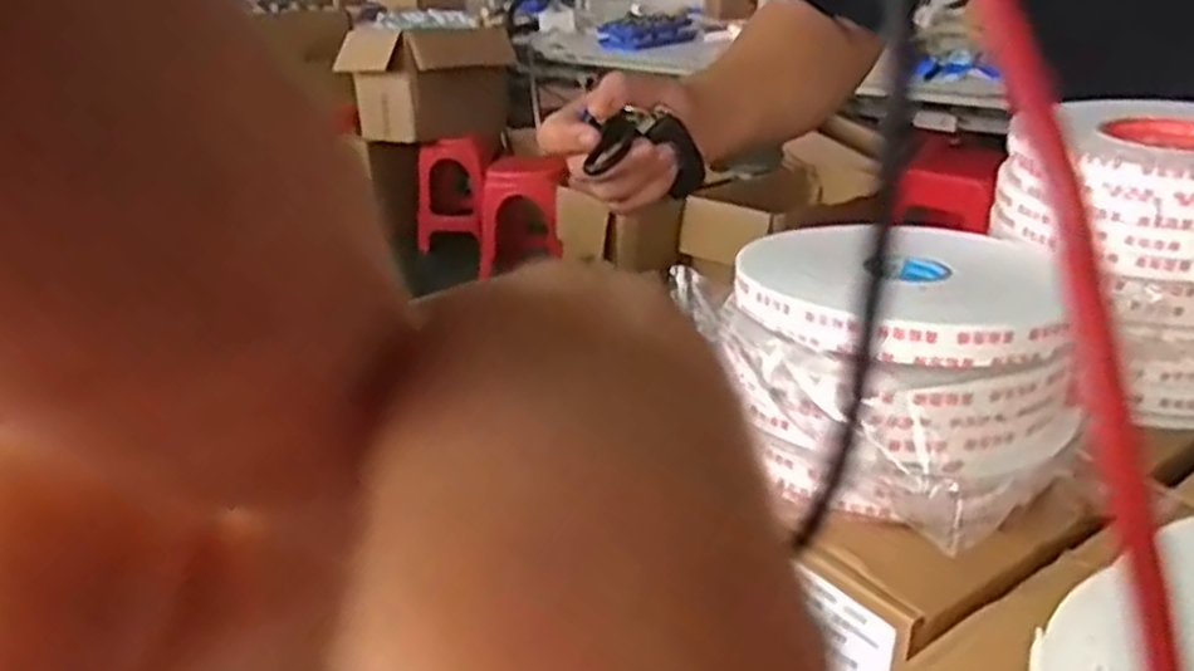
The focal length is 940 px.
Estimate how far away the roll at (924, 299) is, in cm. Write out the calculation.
Endpoints: (734, 280), (1065, 307)
Actual span ≈ 17.0 cm
Apparent span = √((1065 − 734)² + (307 − 280)²) = 332 px
Distance = focal length × actual span ÷ apparent span = 940 × 17.0 ÷ 332 = 48.1 cm
